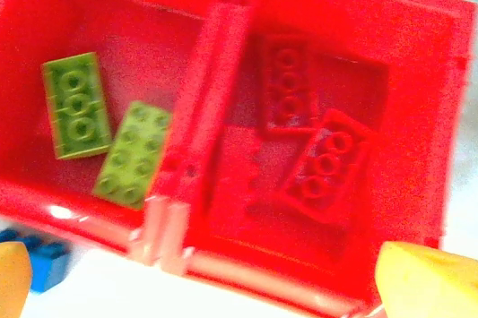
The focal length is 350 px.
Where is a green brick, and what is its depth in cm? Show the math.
Location: (77, 107)
Endpoints: (68, 58), (85, 156)
Span in the image = √((85 − 68)² + (156 − 58)²) = 99 px
Actual span ≈ 6.6 cm
Depth = focal length × actual span / span in the image = 350 × 6.6 / 99 = 23.3 cm
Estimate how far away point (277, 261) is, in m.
0.197
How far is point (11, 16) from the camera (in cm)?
18.6
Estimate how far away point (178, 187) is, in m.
0.159
